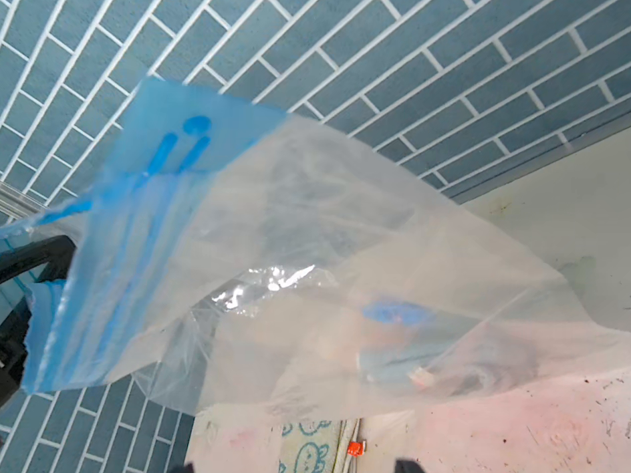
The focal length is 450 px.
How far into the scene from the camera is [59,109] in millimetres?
643

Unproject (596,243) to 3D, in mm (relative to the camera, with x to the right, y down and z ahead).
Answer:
(301, 6, 514)

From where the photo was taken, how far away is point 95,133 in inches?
26.56

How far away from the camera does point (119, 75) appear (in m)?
0.587

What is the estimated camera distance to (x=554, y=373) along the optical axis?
1.549 ft

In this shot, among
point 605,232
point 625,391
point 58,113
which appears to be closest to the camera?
point 625,391

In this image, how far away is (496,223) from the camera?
619 millimetres

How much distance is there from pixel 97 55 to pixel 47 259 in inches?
16.99

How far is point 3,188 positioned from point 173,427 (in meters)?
0.543

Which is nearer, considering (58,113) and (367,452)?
(367,452)

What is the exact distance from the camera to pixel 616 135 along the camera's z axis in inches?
22.02

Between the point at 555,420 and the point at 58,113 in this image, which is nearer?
the point at 555,420

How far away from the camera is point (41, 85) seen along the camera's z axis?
610mm

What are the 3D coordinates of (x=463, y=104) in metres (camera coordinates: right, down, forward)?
(0.185, -0.157, 0.584)

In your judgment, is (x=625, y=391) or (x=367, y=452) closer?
(x=625, y=391)

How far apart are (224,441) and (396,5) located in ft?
2.261

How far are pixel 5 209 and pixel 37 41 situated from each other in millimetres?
371

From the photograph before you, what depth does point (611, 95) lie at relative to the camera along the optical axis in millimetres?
548

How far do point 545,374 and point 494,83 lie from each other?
311 mm

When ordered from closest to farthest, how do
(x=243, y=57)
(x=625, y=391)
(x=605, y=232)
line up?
(x=625, y=391) → (x=605, y=232) → (x=243, y=57)

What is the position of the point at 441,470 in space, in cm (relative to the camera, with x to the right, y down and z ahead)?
(13.3, 23.5, 50.7)

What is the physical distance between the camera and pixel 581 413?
0.444 metres

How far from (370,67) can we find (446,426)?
0.400 m
